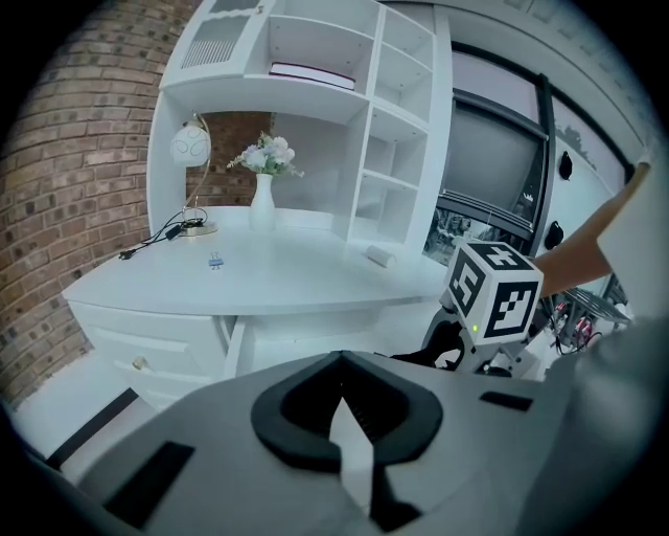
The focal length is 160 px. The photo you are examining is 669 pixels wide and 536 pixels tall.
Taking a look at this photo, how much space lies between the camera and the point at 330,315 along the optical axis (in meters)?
0.29

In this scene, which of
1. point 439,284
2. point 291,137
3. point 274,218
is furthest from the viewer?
point 291,137

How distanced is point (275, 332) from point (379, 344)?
215 millimetres

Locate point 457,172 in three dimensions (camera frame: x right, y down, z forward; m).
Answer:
(0.849, -0.708, 0.849)

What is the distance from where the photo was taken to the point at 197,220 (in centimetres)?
43.2

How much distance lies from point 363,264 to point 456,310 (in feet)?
0.77

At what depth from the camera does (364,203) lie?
0.82 meters

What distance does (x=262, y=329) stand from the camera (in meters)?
0.26

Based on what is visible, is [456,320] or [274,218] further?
[274,218]

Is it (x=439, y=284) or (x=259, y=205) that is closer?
(x=439, y=284)

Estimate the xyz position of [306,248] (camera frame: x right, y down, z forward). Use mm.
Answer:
(-83, -62, 416)

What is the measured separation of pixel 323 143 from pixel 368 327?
3.381 ft

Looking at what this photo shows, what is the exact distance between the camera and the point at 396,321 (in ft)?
1.20

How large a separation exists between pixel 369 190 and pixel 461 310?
32.07 inches

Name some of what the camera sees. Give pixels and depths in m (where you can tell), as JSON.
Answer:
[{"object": "small blue clip", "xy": [214, 263], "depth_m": 0.254}, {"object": "lamp", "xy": [190, 148]}]

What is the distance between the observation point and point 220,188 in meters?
0.71

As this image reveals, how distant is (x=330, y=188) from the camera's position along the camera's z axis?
0.90m

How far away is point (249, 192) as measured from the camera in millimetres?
906
